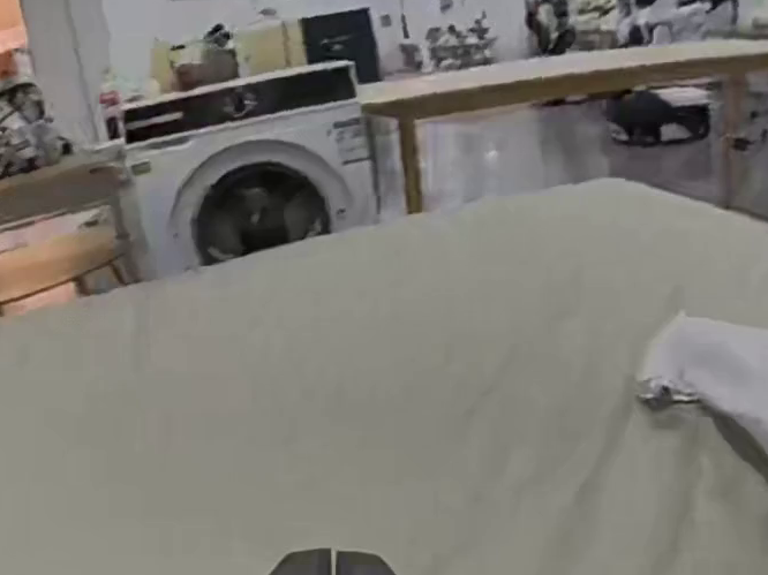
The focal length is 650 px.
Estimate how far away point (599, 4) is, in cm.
607.3
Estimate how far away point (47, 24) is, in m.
5.781
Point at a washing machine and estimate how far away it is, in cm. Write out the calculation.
Pixel: (241, 168)
Edge pixels: (135, 193), (368, 136)
Span in the image = sqrt((368 - 135)^2 + (193 - 136)^2) = 240 px
Physical span ≈ 58.9 cm
Depth = focal length * physical span / span in the image = 650 * 58.9 / 240 = 159.5 cm
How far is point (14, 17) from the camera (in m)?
5.967
